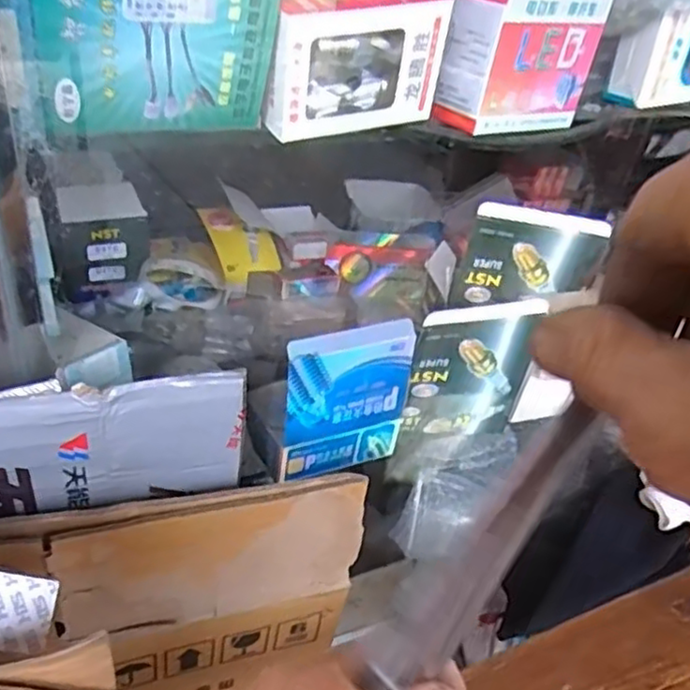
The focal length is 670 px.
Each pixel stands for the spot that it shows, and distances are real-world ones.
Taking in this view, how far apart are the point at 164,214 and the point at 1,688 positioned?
4.742 ft

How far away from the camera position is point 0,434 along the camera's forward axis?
39.5 centimetres

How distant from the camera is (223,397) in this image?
44.6 cm

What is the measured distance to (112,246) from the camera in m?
0.737

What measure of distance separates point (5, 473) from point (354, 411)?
302mm

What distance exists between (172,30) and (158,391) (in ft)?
0.670

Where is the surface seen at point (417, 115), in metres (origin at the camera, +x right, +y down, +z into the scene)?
(0.043, -0.146, 0.499)

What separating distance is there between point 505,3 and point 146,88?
234 millimetres

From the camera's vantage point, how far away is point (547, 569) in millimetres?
815

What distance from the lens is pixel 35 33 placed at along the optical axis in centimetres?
37.6

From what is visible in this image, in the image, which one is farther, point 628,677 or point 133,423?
point 628,677

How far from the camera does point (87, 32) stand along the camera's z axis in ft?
1.261

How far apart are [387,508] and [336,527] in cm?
26.6

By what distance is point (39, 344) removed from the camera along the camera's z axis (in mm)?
440

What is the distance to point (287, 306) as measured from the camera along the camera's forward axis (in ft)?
2.319

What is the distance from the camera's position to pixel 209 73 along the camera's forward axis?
0.429m

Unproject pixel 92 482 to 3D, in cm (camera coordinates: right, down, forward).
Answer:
(-17.9, 9.8, 44.1)

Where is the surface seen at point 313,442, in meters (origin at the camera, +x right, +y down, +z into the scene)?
(-0.032, 0.091, 0.590)

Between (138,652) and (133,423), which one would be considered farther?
(138,652)

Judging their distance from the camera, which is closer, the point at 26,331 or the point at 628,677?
the point at 26,331

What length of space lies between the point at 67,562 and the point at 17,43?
301 millimetres
